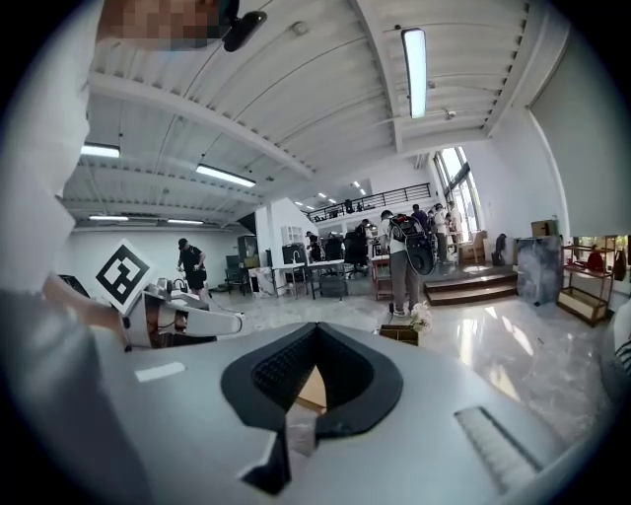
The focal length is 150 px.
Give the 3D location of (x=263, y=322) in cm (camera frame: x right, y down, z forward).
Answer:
(-88.3, 117.9, 212.7)

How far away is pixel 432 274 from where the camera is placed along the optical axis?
2434mm

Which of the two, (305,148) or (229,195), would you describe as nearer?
(305,148)

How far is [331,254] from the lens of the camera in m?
3.798

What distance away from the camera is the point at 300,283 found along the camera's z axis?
12.274 ft

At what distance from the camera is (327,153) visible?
2.541 m

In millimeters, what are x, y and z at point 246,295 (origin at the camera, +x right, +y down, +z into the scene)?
(-2117, 1393, 3970)

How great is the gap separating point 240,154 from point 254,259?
10.354ft

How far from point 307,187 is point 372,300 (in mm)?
2805

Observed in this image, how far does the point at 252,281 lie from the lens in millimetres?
3682

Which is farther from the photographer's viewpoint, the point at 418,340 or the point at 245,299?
the point at 245,299

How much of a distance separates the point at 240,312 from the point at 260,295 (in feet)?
3.263

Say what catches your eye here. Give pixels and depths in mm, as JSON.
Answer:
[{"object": "box", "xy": [398, 333], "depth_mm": 601}]

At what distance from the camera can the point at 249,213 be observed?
4.444 m

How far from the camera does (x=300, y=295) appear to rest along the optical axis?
11.434 ft

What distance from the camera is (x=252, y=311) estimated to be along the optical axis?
2.669m

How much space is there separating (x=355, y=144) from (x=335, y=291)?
2932 millimetres

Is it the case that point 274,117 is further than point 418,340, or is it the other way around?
point 274,117
